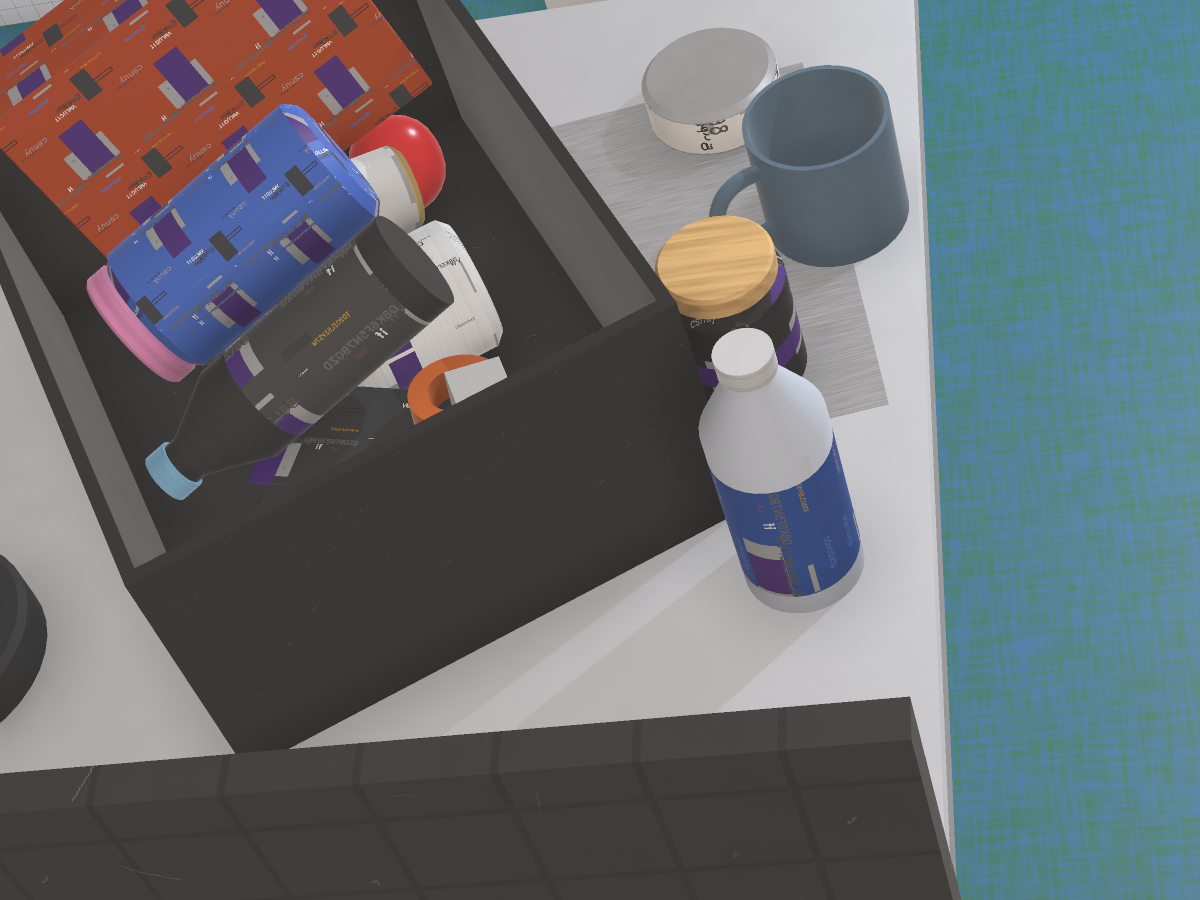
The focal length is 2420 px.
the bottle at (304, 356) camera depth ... 1.3 meters
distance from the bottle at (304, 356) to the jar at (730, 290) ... 0.2 meters
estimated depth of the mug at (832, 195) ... 1.4 meters
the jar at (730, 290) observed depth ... 1.3 meters
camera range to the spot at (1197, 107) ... 2.4 meters
